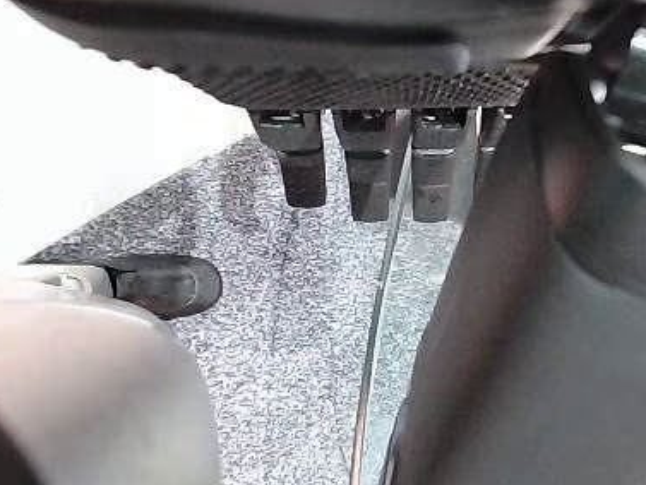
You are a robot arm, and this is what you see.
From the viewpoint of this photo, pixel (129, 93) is 56.9 cm away.
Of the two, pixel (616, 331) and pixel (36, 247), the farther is pixel (36, 247).
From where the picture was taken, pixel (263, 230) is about 60.3 cm away.
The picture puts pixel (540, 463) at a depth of 7.3 cm.
